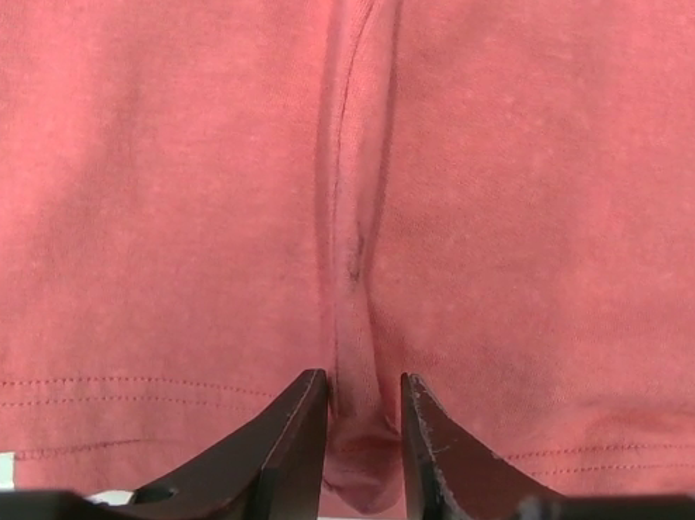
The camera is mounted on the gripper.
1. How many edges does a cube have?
12 edges
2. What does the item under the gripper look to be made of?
It looks like a soft knit fabric, possibly cotton jersey.
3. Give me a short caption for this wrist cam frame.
Gripper reaching for a fold in a garment
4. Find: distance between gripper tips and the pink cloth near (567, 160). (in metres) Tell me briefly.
0.087 meters.
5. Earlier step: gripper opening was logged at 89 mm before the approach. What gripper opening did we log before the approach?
The logged gripper opening was 89 mm.
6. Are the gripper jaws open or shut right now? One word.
Open
